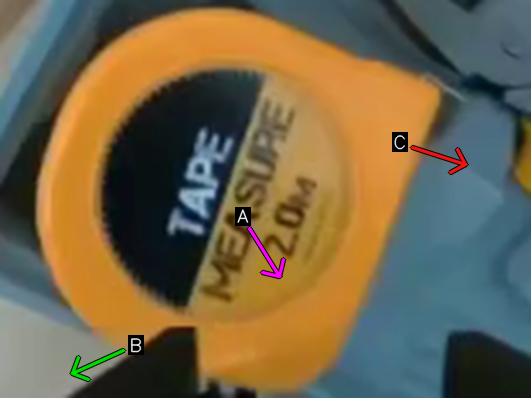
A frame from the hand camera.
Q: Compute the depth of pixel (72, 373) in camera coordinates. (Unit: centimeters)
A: 18.2
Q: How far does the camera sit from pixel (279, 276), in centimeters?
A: 13.5
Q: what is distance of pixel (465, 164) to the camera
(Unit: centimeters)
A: 15.7
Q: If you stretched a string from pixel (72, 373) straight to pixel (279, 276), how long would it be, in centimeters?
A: 7.0
